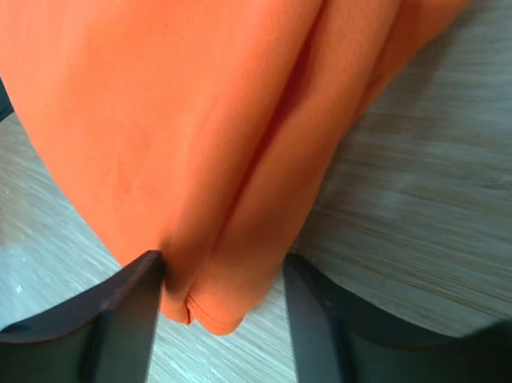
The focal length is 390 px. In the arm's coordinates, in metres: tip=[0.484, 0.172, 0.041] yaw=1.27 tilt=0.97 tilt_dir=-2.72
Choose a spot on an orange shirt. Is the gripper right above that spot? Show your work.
Orange shirt: at (158, 104)
Where the gripper would land: (221, 260)
Offset right in the picture ~ -0.022 m
Offset up in the picture ~ 0.058 m
Picture right, in the arm's axes = (cos(yaw), sin(yaw)) = (cos(1.27), sin(1.27)) = (0.296, 0.955)
Picture up, in the arm's axes = (-sin(yaw), cos(yaw)) = (-0.955, 0.296)
Move = offset right * picture right + offset up * picture up = -0.022 * (0.296, 0.955) + 0.058 * (-0.955, 0.296) = (-0.062, -0.004) m
New position = tip + move = (0.484, 0.172) + (-0.062, -0.004) = (0.422, 0.168) m
Length of the move = sqrt((-0.062)**2 + (-0.004)**2) = 0.062 m
Lined up (within 0.02 m)? 0.062 >= 0.02, so no
